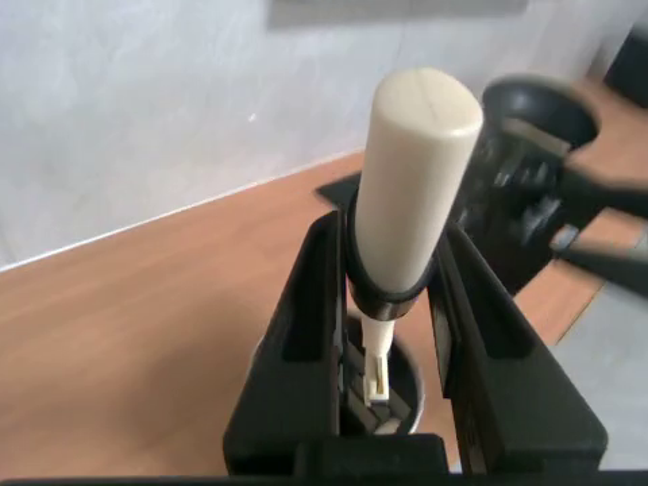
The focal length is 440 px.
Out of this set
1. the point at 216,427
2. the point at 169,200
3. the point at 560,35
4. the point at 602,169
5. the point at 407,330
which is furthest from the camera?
the point at 560,35

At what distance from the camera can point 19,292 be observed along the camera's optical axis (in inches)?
23.96

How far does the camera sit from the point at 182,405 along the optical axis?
0.520 metres

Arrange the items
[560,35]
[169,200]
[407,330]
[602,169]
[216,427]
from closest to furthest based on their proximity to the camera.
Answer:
[216,427] < [407,330] < [169,200] < [602,169] < [560,35]

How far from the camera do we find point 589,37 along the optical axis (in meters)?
1.586

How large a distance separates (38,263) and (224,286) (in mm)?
262

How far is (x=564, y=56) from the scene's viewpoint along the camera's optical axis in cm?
153.6

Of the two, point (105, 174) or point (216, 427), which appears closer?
point (216, 427)

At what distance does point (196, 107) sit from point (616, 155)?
1158 millimetres

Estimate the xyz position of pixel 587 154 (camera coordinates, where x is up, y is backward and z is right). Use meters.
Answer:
(0.247, -1.180, 0.736)

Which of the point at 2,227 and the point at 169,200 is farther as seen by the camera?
the point at 169,200

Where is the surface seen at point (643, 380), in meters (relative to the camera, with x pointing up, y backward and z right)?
(-0.558, -1.688, 1.297)

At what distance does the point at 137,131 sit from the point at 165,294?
24.5 centimetres

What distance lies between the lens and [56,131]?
1.942ft

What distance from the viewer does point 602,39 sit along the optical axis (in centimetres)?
160.8

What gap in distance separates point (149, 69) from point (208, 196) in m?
0.270

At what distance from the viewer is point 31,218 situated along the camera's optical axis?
641 millimetres

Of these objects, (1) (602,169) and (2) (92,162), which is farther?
(1) (602,169)

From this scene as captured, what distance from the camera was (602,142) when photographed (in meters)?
1.262

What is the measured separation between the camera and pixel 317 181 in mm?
943

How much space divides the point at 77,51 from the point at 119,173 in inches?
7.37

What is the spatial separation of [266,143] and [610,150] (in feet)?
3.349

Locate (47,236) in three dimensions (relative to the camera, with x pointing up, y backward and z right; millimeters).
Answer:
(9, -675, -408)
